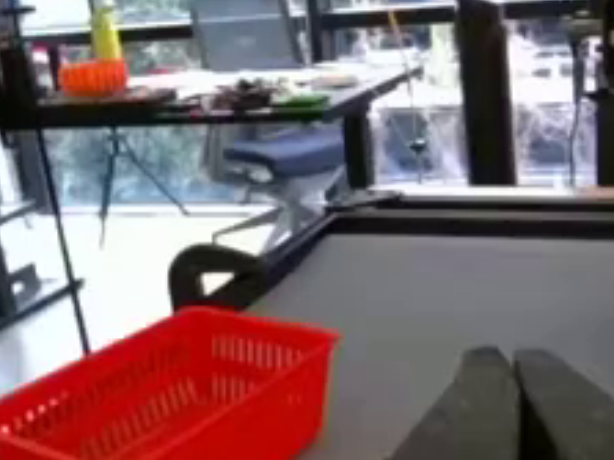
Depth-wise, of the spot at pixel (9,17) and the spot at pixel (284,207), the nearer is the spot at pixel (9,17).
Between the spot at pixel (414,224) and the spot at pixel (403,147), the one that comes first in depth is the spot at pixel (414,224).
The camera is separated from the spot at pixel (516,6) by 3.09 m.
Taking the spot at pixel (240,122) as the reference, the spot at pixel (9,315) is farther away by 0.99 m.
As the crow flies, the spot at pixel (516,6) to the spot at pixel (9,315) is 2.04 m.
